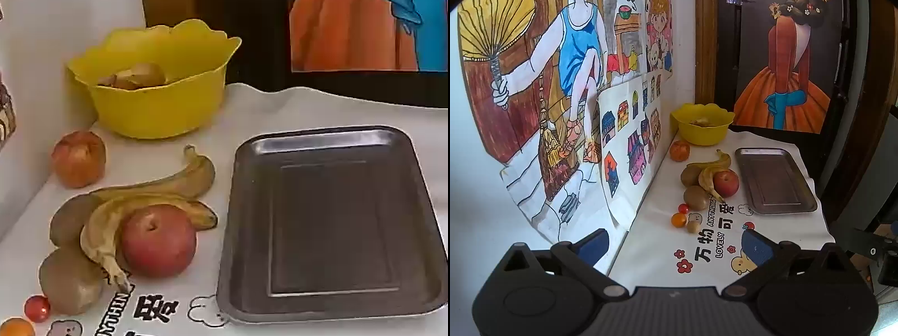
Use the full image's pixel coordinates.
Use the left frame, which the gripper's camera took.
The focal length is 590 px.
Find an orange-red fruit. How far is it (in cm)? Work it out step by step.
Pixel: (79, 158)
Endpoints: (50, 162), (106, 157)
Span in pixels = √((106 − 50)² + (162 − 157)²) = 56 px
Actual span ≈ 6.4 cm
Depth = focal length × actual span / span in pixels = 590 × 6.4 / 56 = 67.4 cm
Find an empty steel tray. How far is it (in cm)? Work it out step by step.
Pixel: (333, 225)
Endpoints: (225, 229), (435, 219)
Span in pixels = √((435 − 225)² + (229 − 219)²) = 210 px
Actual span ≈ 20.3 cm
Depth = focal length × actual span / span in pixels = 590 × 20.3 / 210 = 57.0 cm
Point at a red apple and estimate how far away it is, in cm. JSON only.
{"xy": [158, 241], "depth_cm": 51.2}
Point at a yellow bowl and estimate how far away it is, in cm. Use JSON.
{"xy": [156, 84], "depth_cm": 70.3}
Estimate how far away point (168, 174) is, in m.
0.684
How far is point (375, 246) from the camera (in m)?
0.537
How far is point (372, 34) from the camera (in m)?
1.003
